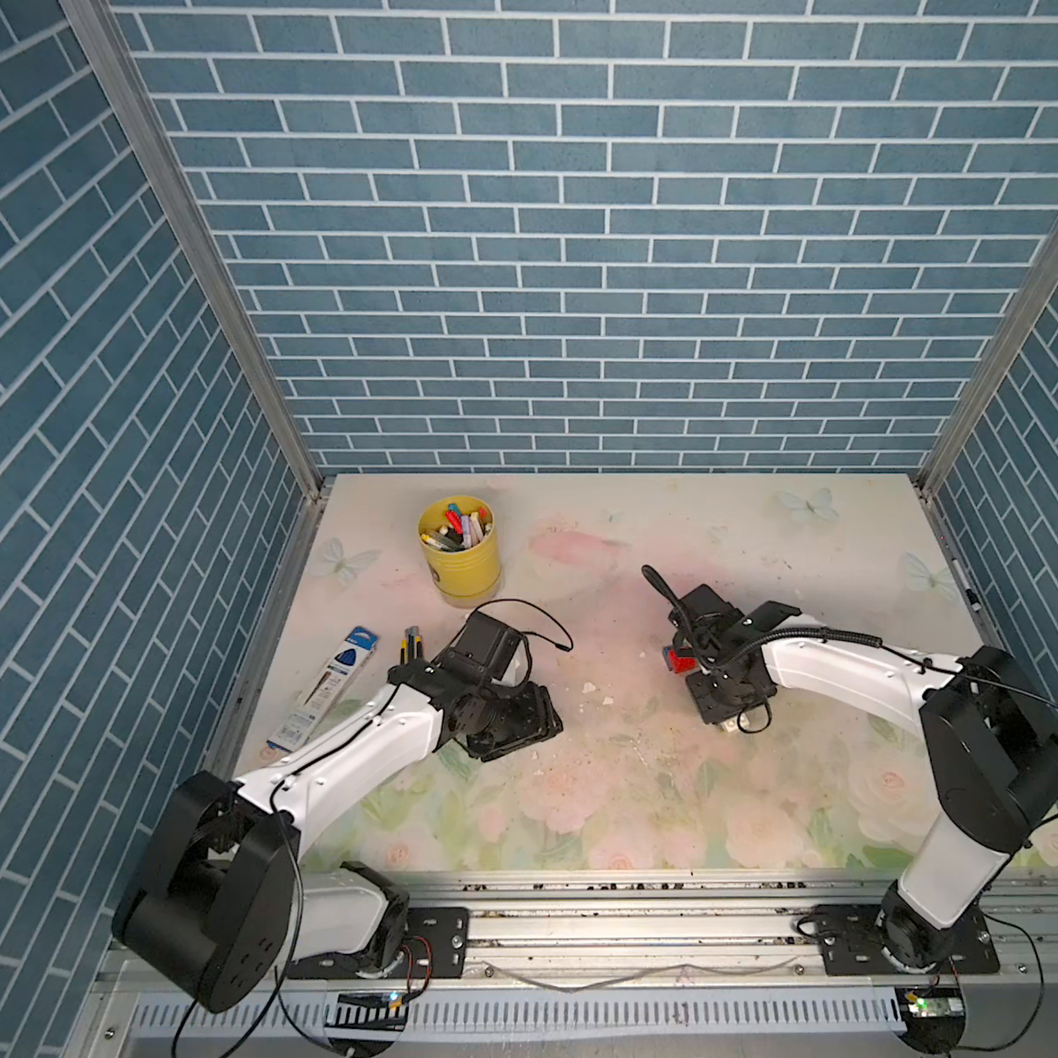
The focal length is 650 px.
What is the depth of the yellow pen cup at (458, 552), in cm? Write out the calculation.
Actual size ≈ 17.2 cm
Opposite edges: (458, 496), (458, 607)
Size in pixels = 607 - 496 = 111 px
Distance = focal length * actual size / size in pixels = 650 * 17.2 / 111 = 100.7 cm
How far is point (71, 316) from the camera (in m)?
0.70
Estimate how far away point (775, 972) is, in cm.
74.0
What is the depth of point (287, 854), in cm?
42.0
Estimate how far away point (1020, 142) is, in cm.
82.4
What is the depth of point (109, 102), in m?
0.76
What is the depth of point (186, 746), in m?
0.90
